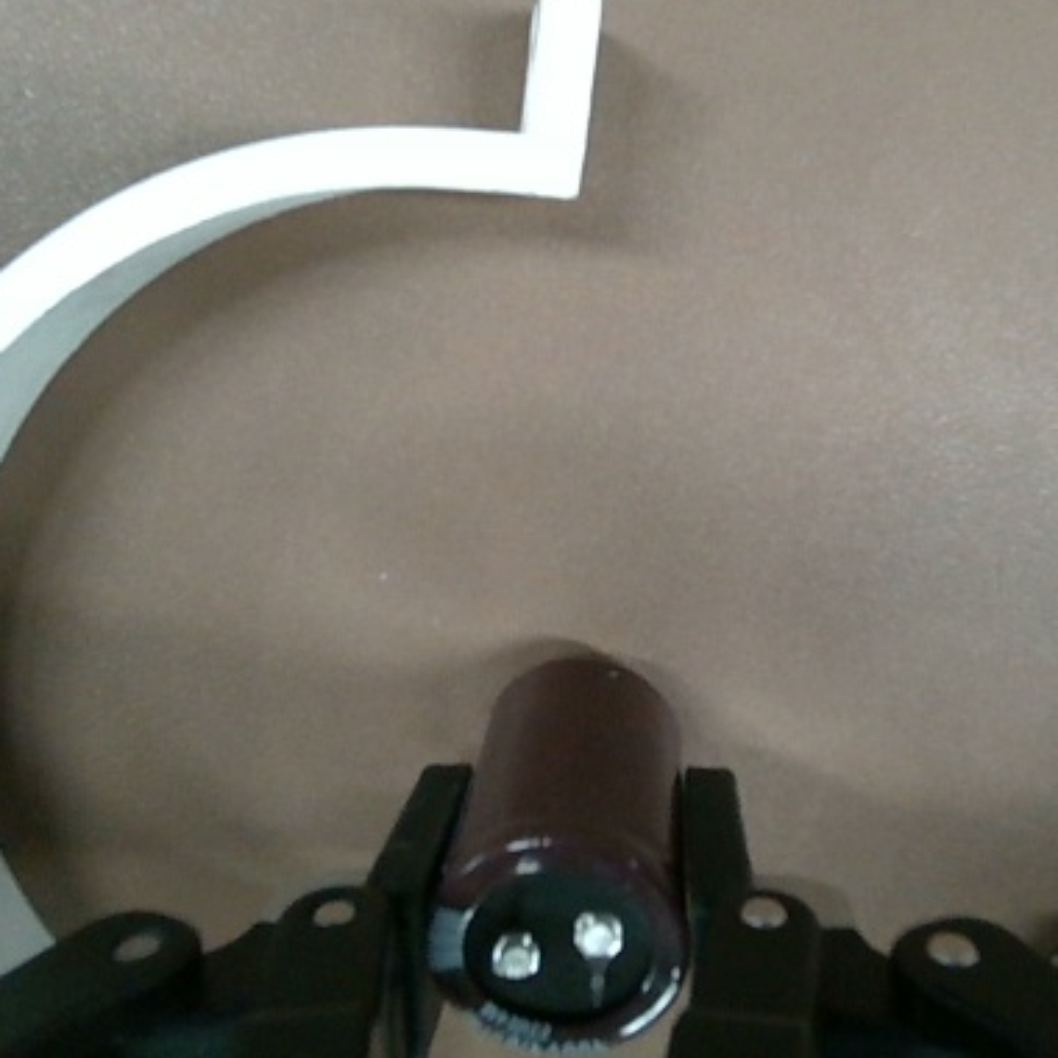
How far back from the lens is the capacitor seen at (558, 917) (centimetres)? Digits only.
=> 11.6
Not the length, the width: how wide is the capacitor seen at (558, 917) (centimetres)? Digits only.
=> 2.6
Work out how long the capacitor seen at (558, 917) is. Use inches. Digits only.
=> 2.1
